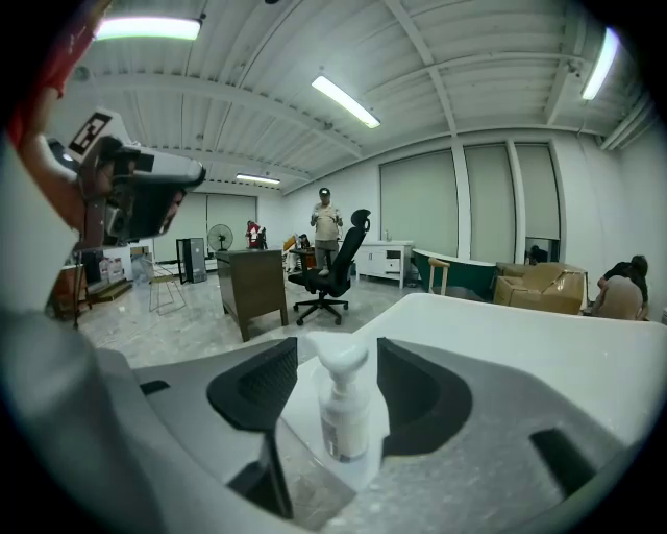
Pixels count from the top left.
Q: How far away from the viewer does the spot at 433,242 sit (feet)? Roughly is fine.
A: 9 feet
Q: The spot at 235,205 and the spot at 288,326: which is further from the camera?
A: The spot at 235,205
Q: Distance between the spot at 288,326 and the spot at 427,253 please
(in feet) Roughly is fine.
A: 7 feet
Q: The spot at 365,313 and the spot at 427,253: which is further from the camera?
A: The spot at 427,253
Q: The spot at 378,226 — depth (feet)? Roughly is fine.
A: 11 feet
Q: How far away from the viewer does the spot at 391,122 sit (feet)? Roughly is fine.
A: 7 feet
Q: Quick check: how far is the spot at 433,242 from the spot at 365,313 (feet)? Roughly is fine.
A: 7 feet
